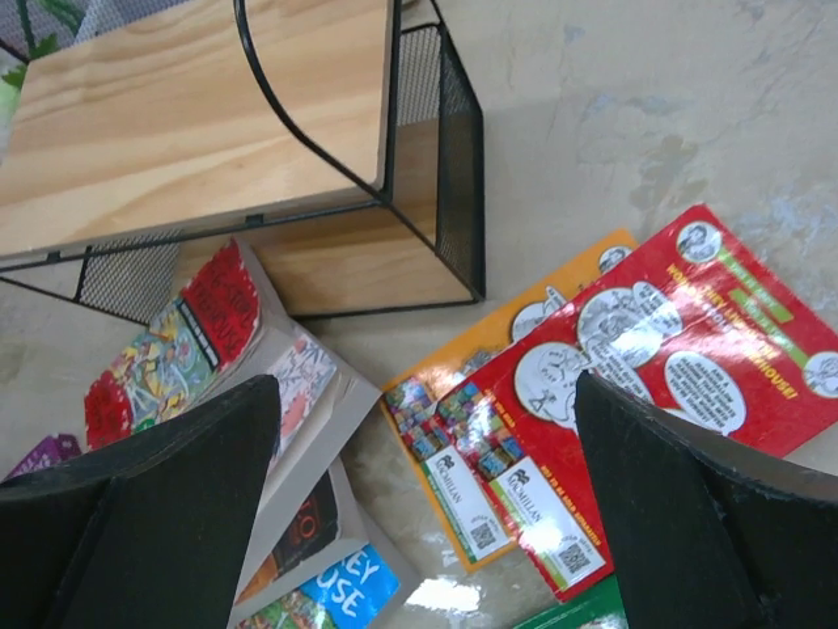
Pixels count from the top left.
Direction check: does moving the red book seen at (690, 326) to the orange book seen at (473, 524) mean going left or right in the image?
Left.
Is the wooden board seen at (147, 127) within 0.1m of the gripper's fingertips by straight-line distance? Reply YES or NO.
NO.
If someone slid the red book seen at (690, 326) over to the orange book seen at (473, 524), would it travel up or down in the frame?
Down.
